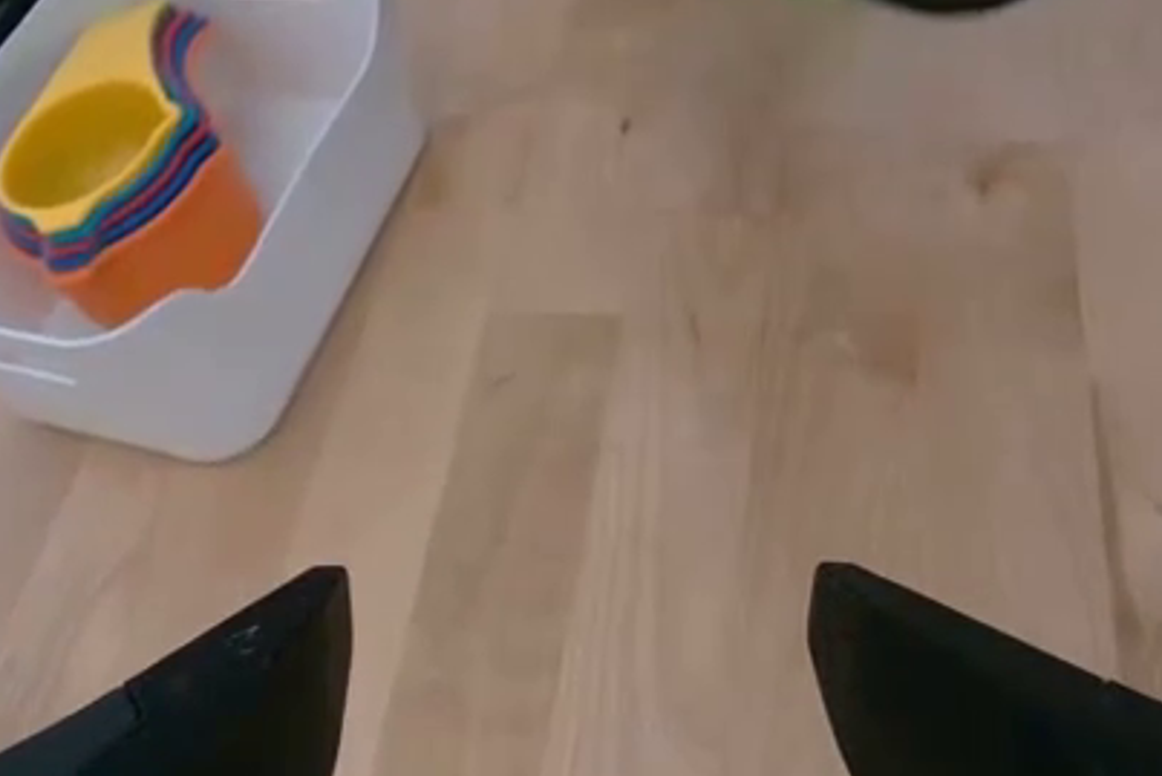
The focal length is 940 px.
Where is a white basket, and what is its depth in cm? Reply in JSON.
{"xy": [177, 382], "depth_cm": 28.3}
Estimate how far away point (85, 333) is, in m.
0.364
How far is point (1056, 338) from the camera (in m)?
0.278
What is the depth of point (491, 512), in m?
0.290
